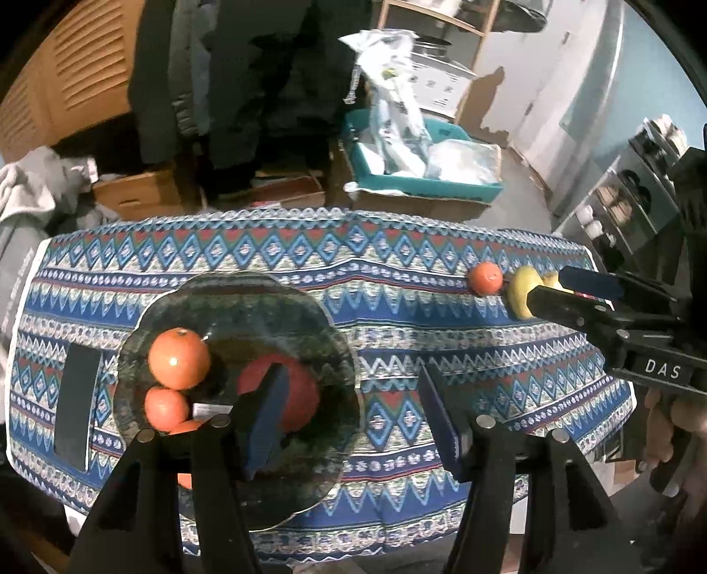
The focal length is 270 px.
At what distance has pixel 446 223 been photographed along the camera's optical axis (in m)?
0.372

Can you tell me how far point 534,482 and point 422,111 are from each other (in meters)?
0.820

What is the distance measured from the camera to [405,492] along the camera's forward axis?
0.199 meters

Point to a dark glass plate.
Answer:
[247,300]

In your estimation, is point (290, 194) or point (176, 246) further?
point (290, 194)

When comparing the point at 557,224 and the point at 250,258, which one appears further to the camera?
the point at 557,224

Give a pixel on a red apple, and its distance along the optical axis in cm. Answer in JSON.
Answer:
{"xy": [304, 389], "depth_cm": 21.0}

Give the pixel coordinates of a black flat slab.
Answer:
[77,406]

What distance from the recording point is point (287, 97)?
44.1 centimetres

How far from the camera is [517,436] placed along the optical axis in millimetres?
67

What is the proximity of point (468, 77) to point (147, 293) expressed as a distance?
0.853m

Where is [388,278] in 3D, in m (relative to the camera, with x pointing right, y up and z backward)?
(0.043, 0.022, -0.312)

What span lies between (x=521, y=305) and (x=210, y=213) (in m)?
0.444

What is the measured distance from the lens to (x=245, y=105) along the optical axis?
1.183 feet

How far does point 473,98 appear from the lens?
3.933ft

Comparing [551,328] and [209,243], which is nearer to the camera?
[209,243]

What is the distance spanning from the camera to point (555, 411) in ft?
0.924

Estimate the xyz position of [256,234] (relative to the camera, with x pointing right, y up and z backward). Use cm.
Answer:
(-11.8, 7.9, -31.8)

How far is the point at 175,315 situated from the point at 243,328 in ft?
0.293

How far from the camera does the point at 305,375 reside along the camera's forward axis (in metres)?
0.217
